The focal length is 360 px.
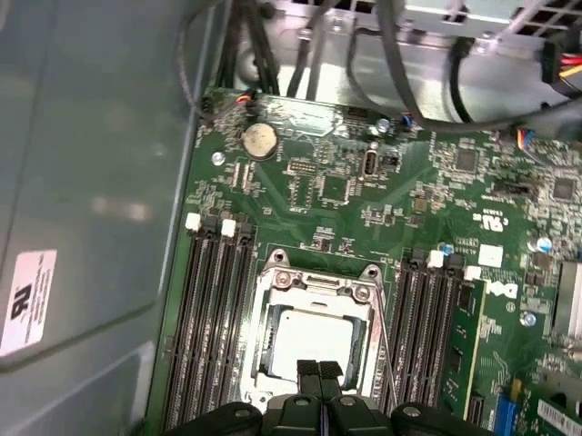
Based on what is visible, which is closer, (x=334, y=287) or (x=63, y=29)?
(x=63, y=29)

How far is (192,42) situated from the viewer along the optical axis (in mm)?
196

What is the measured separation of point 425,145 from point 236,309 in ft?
0.486

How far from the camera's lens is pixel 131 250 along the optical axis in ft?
0.553

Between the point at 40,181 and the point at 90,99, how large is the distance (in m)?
0.035

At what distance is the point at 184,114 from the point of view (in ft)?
0.667

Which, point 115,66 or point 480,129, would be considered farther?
point 480,129

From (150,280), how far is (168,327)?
38mm

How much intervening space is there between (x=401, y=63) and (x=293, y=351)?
158mm

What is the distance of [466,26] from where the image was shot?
0.139 metres

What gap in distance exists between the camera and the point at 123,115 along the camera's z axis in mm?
144

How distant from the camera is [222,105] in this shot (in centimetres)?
22.0

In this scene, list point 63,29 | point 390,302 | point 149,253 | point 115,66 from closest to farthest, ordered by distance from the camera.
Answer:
point 63,29
point 115,66
point 149,253
point 390,302

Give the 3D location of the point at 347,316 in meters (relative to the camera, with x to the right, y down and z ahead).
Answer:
(0.033, 0.054, 0.207)

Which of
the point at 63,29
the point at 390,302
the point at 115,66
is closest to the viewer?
the point at 63,29

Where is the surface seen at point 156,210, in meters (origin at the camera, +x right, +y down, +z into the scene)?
(-0.071, -0.007, 0.190)

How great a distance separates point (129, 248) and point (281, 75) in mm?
146

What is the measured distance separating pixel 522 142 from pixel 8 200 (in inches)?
8.92

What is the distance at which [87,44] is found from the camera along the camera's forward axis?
0.382ft

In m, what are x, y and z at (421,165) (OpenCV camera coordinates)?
(0.077, -0.034, 0.213)

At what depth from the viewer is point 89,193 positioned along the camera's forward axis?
0.130 m

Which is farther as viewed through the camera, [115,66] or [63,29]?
[115,66]

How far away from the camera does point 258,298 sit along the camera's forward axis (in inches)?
8.35
